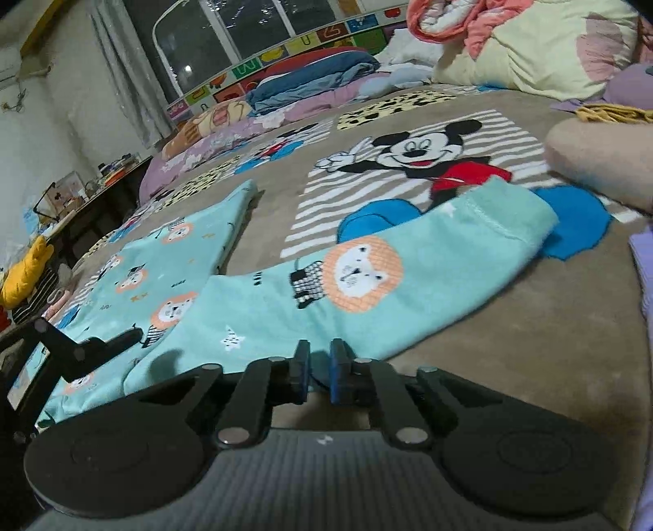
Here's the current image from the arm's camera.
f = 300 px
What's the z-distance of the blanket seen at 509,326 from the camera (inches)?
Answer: 4.8
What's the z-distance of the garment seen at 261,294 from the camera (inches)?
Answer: 8.2
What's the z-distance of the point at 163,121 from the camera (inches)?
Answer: 61.3
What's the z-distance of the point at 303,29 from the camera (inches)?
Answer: 49.8
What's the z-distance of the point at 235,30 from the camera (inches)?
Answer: 50.4
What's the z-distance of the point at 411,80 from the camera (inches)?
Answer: 31.5
